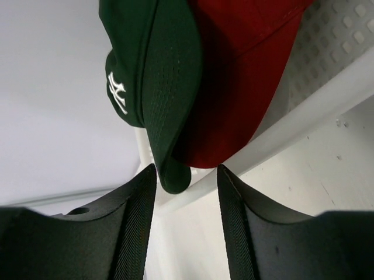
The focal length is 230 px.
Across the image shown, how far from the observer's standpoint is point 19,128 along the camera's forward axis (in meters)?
0.459

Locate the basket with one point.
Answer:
(327,76)

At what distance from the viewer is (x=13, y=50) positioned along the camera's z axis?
306mm

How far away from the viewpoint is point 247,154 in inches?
6.50

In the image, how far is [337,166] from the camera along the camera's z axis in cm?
18.8

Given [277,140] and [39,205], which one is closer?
[277,140]

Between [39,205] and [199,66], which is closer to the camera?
[199,66]

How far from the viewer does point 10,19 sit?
270mm

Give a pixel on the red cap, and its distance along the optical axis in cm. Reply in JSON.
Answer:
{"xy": [233, 88], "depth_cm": 16.5}

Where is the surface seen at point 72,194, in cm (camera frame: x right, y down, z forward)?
(-48.9, 21.8, 94.5)

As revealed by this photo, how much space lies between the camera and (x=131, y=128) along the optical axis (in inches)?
22.40

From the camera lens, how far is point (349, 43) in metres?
0.163

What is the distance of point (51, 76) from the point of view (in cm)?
36.1

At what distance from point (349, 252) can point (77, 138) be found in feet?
1.967

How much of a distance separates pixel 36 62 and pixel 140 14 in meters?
0.271

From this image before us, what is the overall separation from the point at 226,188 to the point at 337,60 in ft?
0.458

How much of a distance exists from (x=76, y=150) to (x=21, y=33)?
0.368 meters

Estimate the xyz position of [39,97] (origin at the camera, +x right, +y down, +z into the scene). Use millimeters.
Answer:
(-264, -77, 397)

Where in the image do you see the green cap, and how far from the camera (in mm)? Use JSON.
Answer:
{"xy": [158, 70], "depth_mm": 146}

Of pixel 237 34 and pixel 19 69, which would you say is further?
pixel 19 69
